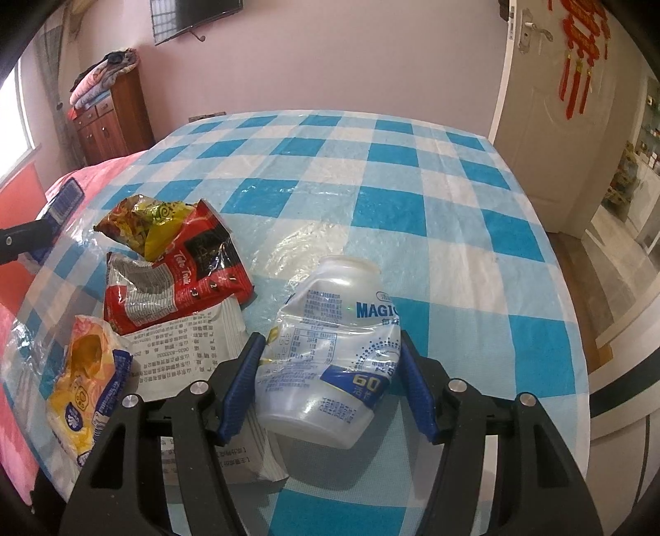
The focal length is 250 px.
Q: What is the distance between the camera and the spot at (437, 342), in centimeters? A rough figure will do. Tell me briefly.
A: About 13 cm from the camera.
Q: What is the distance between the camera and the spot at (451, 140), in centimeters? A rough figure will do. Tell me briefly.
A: About 32 cm from the camera.
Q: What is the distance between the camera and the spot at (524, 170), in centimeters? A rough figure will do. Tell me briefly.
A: About 84 cm from the camera.
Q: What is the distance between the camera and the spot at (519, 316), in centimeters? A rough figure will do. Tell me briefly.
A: About 13 cm from the camera.
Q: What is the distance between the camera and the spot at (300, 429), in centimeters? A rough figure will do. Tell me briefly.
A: About 8 cm from the camera.
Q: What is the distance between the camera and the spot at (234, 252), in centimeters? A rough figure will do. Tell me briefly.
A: About 15 cm from the camera.
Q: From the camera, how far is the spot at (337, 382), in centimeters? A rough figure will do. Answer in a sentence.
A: The spot at (337, 382) sits about 9 cm away.
